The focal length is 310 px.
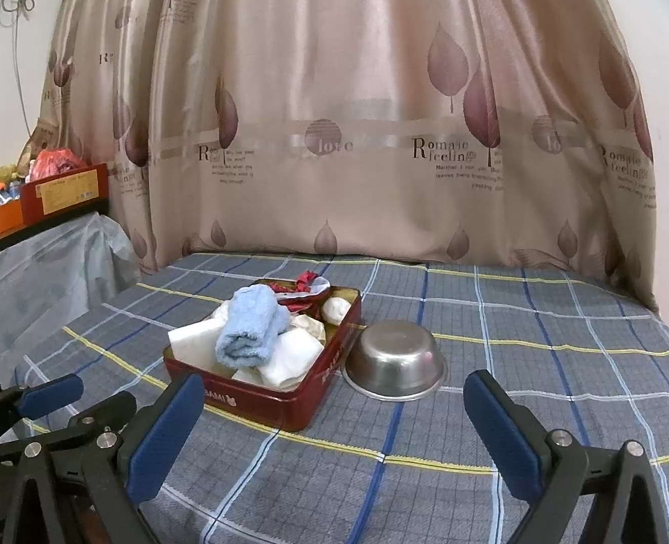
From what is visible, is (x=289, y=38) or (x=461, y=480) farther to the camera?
(x=289, y=38)

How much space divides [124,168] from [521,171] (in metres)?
0.95

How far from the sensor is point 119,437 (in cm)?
6.0

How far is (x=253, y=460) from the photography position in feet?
0.75

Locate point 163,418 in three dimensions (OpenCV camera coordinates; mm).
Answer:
(-50, 42, 73)

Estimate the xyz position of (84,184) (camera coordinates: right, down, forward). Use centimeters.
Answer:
(-83.7, -30.3, 76.0)

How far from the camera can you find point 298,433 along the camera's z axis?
0.865ft

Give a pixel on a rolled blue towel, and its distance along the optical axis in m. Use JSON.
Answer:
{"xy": [250, 331], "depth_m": 0.284}

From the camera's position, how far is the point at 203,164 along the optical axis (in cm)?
72.4

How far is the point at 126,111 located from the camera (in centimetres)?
60.5

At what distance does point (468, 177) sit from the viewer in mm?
513

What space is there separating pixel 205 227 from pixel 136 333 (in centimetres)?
41.4

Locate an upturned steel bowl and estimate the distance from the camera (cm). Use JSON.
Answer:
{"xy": [394, 358], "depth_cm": 31.4}

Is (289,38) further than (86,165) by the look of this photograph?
No

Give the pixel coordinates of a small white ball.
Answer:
[336,311]

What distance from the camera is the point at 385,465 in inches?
8.81

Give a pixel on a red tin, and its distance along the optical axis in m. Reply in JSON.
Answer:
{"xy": [255, 396], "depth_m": 0.259}

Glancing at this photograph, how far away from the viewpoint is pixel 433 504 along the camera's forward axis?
18.0 cm

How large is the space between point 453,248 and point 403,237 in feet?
0.36

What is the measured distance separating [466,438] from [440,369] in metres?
0.10

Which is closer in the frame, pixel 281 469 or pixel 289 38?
pixel 281 469
